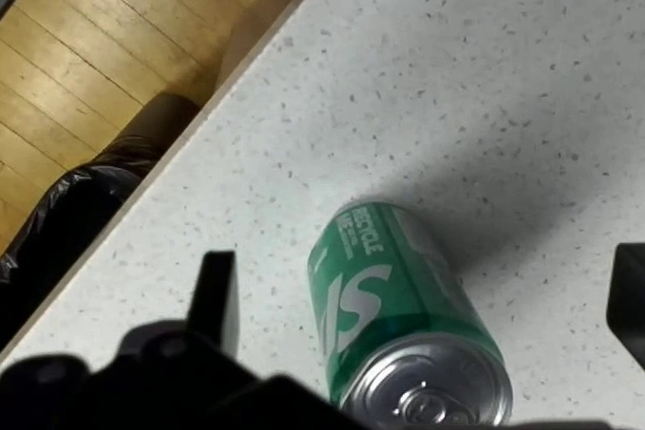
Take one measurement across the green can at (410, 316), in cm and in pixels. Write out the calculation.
True size ≈ 5.3 cm
Edges: (318, 334), (472, 304)
Size in pixels = √((472 − 318)² + (334 − 304)²) = 157 px
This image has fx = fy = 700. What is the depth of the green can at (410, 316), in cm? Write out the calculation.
Depth = focal length × true size ÷ size in pixels = 700 × 5.3 ÷ 157 = 23.6 cm
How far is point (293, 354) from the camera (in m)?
0.326
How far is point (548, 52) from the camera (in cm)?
27.8
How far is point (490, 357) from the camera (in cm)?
21.0
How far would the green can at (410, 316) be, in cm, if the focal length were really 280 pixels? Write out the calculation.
Depth = focal length × true size ÷ size in pixels = 280 × 5.3 ÷ 157 = 9.5 cm
